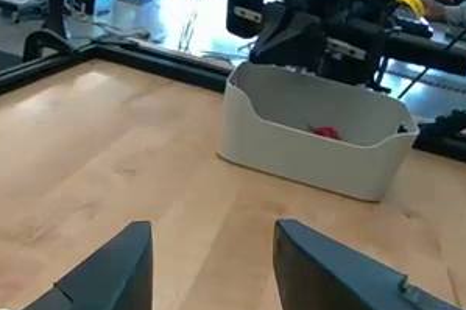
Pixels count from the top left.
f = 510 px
(1) Edge to edge, how wide is the light grey rectangular basket @ (279,102)?
Solution: about 18.0 centimetres
(2) How far off is the light grey rectangular basket @ (279,102) from whoever took this picture?
Solution: about 60.7 centimetres
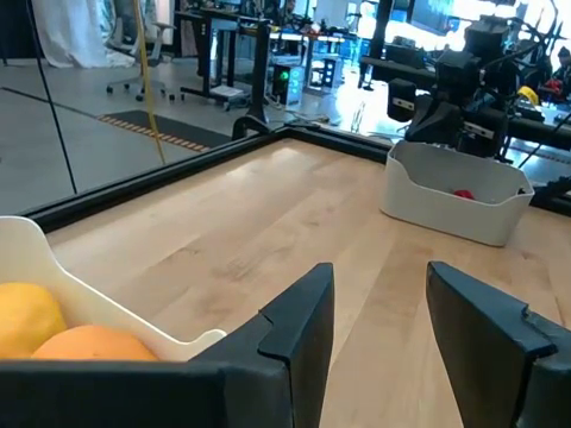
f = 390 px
(3) Edge to edge, how wide is the white basket @ (431,171)?
Solution: about 18.1 centimetres
(4) How far off is the white basket @ (431,171) from whoever took this picture?
Solution: about 60.9 centimetres
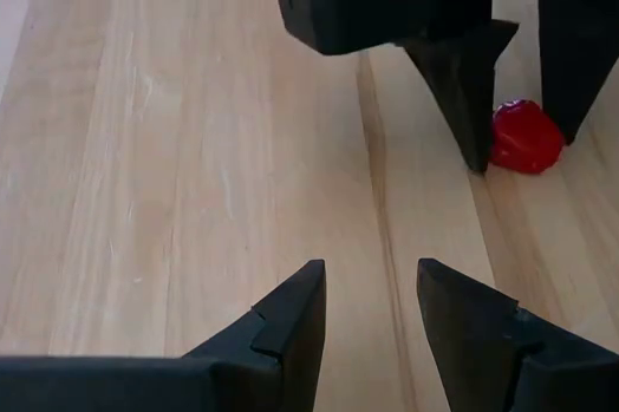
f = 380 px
(5) Edge to edge, how wide is the red pepper @ (529,141)?
Solution: about 3.3 centimetres
(6) How far off is the red pepper @ (529,141) from whoever took this picture?
Solution: about 17.3 centimetres
